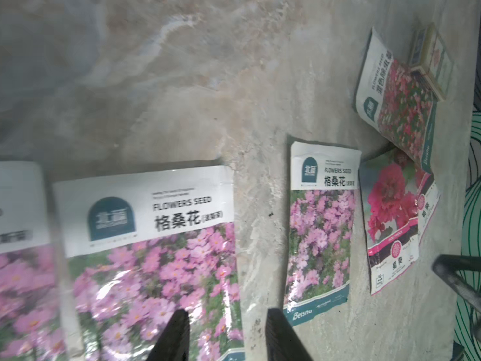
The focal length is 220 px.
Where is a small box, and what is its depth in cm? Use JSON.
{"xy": [431, 61], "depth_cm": 29.4}
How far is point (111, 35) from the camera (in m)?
0.13
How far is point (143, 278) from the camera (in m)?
0.15
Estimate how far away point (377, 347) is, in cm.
31.7
